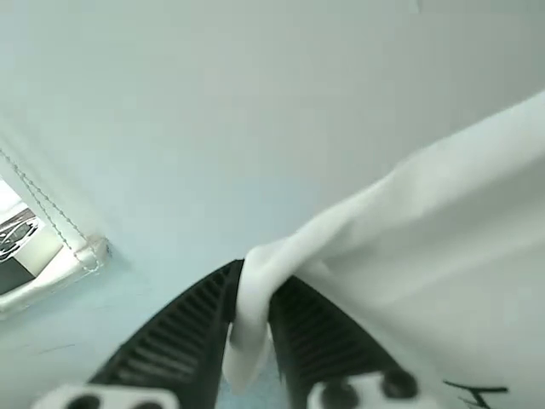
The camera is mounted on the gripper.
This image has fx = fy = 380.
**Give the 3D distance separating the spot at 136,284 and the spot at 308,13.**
around 19.9 inches

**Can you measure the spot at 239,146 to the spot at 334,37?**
around 6.6 inches

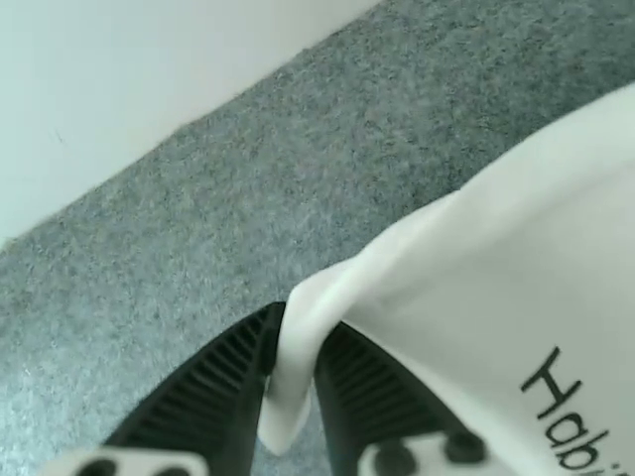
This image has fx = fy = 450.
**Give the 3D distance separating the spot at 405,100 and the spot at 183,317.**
around 7.8 inches

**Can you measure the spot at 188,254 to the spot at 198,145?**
around 3.3 inches

